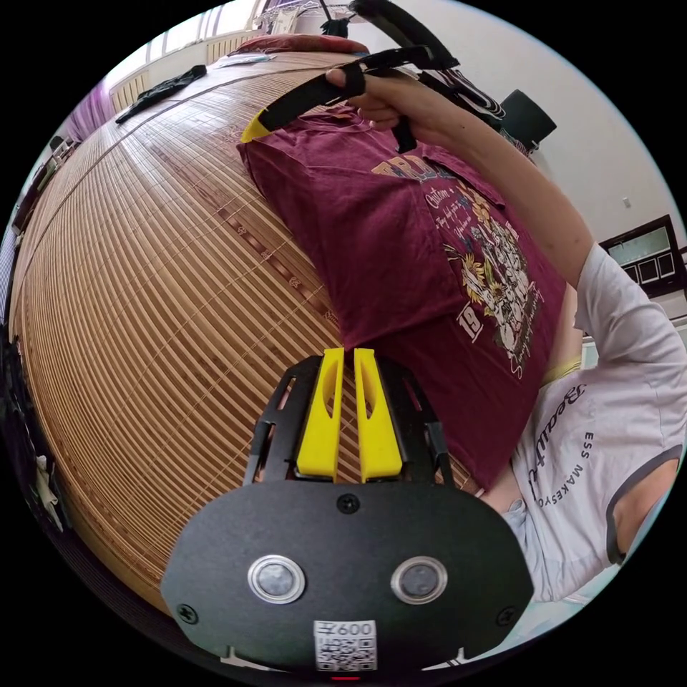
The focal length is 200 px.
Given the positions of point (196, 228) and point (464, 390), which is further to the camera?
point (464, 390)

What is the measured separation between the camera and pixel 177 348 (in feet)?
0.669

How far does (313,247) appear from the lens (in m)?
0.258

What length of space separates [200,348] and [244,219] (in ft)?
0.654

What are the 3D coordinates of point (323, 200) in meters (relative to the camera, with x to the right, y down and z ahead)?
(-0.037, -0.231, 0.261)

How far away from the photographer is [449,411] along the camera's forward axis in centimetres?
30.4

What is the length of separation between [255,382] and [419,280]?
0.906 feet

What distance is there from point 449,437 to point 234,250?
44.3cm

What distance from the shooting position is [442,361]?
0.996ft

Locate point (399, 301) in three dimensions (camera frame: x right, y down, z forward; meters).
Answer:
(0.076, -0.070, 0.282)

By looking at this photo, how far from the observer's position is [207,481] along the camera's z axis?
0.650 feet

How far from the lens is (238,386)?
22.4 centimetres

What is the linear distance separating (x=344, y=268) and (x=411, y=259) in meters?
0.114

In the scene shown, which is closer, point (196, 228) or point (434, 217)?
point (196, 228)

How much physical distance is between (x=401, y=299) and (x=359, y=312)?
0.069m

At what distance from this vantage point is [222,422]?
8.39 inches

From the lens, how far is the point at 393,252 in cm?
28.6

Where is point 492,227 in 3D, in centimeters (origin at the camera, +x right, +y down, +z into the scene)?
(37.6, -31.6, 38.3)

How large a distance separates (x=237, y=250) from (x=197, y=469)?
307 millimetres

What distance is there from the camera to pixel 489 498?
0.352m
